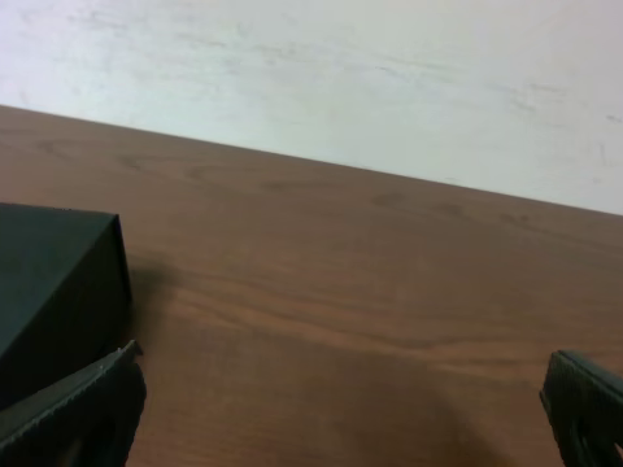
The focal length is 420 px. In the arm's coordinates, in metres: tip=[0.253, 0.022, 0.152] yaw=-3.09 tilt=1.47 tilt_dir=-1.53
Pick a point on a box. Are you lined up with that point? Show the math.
Box: pixel (30, 286)
Spot straight below the gripper: below the picture
Offset right in the picture ≈ -0.159 m
Offset up in the picture ≈ 0.113 m
Picture right, in the arm's axes = (cos(yaw), sin(yaw)) = (cos(-3.09), sin(-3.09)) = (-0.999, -0.052)
Picture up, in the arm's axes = (-sin(yaw), cos(yaw)) = (0.052, -0.999)
Move = offset right * picture right + offset up * picture up = -0.159 * (-0.999, -0.052) + 0.113 * (0.052, -0.999) = (0.165, -0.105) m
Target = tip + move = (0.253, 0.022) + (0.165, -0.105) = (0.418, -0.083) m
Length of the move = sqrt(0.165^2 + (-0.105)^2) = 0.196 m
Lined up (within 0.02 m)? 0.196 >= 0.02, so no
